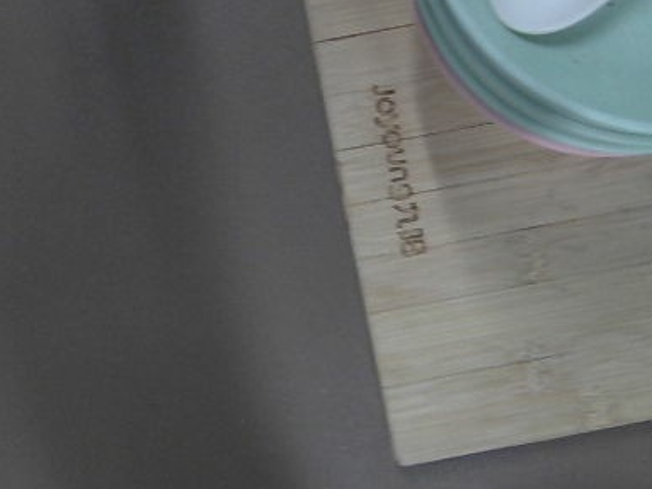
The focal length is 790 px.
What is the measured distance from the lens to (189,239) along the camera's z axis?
332 millimetres

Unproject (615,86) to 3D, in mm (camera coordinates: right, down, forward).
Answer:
(95, -52, 255)

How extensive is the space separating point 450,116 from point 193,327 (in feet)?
0.46

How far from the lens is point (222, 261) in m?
0.33

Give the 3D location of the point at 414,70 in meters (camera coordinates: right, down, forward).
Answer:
(0.036, -0.071, 0.319)

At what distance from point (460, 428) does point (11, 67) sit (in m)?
0.24

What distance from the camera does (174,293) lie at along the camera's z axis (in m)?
0.33

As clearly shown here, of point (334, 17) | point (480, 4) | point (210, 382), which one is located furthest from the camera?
point (210, 382)

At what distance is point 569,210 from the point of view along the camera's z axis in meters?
0.32

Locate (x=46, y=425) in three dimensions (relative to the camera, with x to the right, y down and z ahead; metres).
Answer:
(-0.118, 0.076, 0.339)

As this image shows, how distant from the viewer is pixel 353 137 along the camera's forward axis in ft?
1.05

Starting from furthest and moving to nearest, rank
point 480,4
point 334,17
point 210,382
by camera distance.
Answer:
point 210,382
point 334,17
point 480,4

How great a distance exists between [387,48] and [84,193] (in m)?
0.14

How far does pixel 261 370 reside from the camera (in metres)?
0.34

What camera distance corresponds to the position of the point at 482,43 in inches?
8.24

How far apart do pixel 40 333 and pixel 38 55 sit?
117 mm

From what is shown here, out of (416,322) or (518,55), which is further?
(416,322)

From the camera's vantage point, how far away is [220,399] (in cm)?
33.8

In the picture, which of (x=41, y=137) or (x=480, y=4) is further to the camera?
(x=41, y=137)

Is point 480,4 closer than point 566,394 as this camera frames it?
Yes

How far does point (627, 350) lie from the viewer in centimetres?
32.9

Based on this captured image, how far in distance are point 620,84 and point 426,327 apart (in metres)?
0.13
